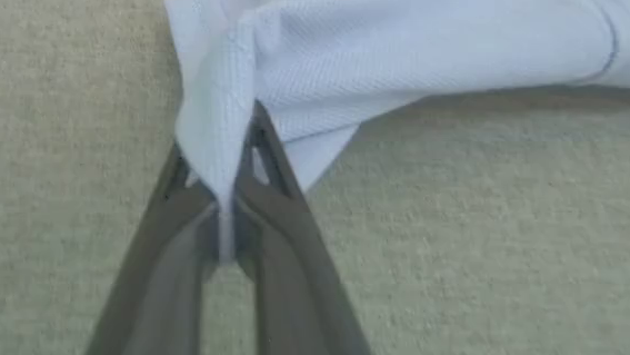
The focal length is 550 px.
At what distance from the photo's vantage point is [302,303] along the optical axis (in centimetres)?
6.9

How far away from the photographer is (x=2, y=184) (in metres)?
0.150

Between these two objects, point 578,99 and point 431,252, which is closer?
point 431,252

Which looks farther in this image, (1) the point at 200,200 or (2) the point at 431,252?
(2) the point at 431,252

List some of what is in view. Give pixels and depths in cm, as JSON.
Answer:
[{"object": "bunched sleeve hem", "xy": [221, 98], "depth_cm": 9.3}]

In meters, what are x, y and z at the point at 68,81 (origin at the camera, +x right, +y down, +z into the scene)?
(-0.081, -0.031, 0.167)

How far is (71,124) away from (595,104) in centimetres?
18.0

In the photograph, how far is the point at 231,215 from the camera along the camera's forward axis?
8.7 cm

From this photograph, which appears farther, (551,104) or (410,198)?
(551,104)

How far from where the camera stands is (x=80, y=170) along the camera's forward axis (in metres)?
0.157

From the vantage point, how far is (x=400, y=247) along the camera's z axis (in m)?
0.171

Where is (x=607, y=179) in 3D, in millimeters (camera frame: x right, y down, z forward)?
(93, -1, 197)

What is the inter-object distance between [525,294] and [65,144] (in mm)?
142

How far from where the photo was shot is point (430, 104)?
193 millimetres

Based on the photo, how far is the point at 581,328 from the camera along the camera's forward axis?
175 mm

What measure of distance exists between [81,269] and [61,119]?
4.8cm

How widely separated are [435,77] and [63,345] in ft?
0.381

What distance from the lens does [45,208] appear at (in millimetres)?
151
